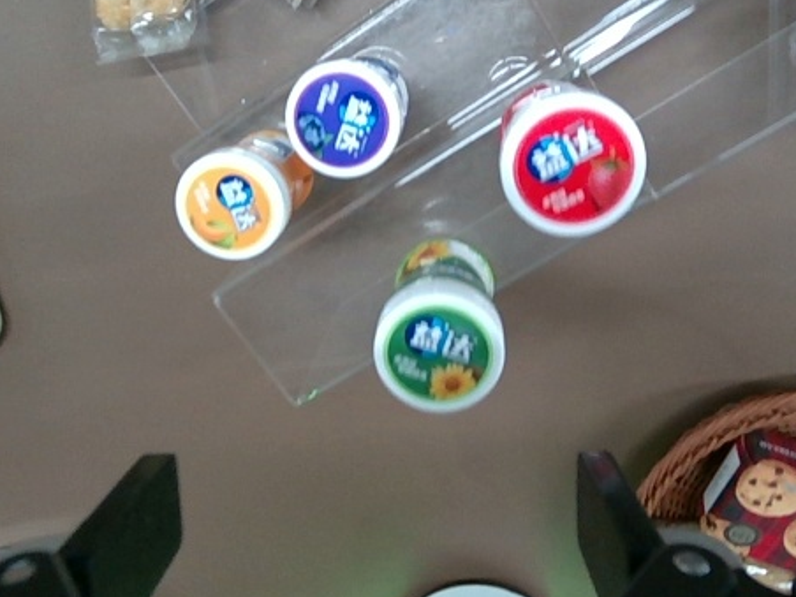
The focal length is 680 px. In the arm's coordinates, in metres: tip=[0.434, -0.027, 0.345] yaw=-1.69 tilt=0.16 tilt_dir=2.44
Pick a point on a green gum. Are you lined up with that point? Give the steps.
Green gum: pixel (441, 339)
Going straight down, the gripper lands at: (457, 173)
Gap right in the picture ≈ 0.004 m
Gap up in the picture ≈ -0.026 m
Picture right, in the arm's axes = (cos(yaw), sin(yaw)) = (cos(-1.69), sin(-1.69)) = (-0.119, -0.993)
Picture up, in the arm's axes = (-sin(yaw), cos(yaw)) = (0.993, -0.119)
Move = gap right × picture right + gap up × picture up = 0.004 × (-0.119, -0.993) + (-0.026) × (0.993, -0.119) = (-0.026, -0.001) m
Target = tip + move = (0.434, -0.027) + (-0.026, -0.001) = (0.408, -0.028) m
Distance to move = √((-0.026)² + (-0.001)²) = 0.026 m
Lined up (within 0.02 m)? 0.026 ≥ 0.02, so no
